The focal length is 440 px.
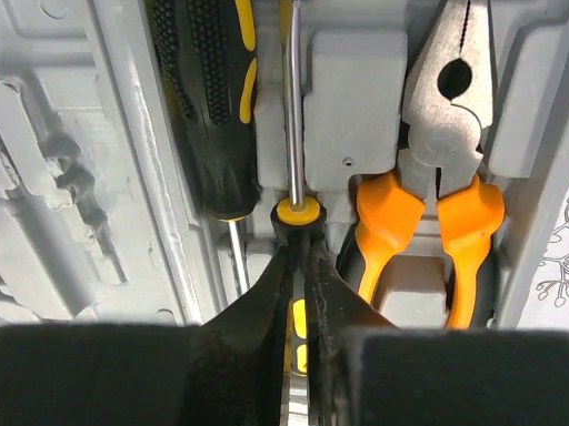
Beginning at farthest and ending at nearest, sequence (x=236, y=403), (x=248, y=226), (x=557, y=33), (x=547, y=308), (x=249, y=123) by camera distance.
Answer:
(x=547, y=308) → (x=248, y=226) → (x=249, y=123) → (x=557, y=33) → (x=236, y=403)

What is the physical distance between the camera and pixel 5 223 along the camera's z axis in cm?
16.4

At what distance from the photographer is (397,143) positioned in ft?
0.39

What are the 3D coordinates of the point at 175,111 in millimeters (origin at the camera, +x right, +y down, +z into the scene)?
(-31, -29, 125)

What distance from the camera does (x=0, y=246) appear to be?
0.17 metres

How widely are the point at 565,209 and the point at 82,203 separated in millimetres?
166

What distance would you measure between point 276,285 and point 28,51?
0.10 metres

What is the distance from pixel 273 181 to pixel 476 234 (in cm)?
6.4

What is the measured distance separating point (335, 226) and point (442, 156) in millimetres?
45

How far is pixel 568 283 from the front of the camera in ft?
0.56

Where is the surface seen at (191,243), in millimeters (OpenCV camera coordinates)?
(-33, 11, 155)

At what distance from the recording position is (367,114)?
112mm

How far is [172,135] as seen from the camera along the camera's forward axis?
0.423 ft

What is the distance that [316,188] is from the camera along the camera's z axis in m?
0.13

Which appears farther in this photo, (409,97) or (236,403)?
(409,97)

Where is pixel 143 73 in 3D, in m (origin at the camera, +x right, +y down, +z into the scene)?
(-0.038, -0.038, 0.118)

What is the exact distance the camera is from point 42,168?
0.455 feet

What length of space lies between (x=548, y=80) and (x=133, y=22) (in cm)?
10.4

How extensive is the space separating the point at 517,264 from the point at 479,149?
0.150 ft

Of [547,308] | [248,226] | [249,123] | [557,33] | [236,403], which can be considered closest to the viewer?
[236,403]

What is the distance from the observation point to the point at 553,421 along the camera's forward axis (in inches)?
1.17

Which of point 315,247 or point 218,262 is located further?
point 218,262

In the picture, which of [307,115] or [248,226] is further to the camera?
[248,226]
